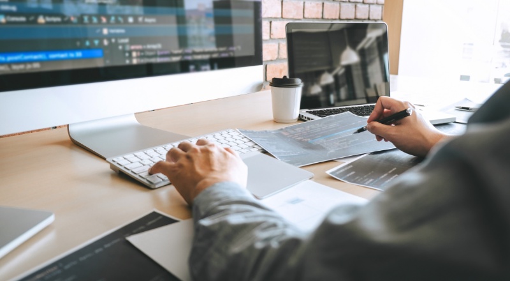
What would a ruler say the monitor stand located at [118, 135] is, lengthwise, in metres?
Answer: Somewhere around 0.219 metres.
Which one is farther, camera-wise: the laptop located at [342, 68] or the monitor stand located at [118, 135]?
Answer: Probably the laptop.
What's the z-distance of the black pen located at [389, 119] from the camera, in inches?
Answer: That's 36.6 inches.
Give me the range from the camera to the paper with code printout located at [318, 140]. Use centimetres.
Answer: It's 95.5 centimetres away.
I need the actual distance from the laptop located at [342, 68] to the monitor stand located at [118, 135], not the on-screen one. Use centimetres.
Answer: Estimated: 57.4 centimetres.
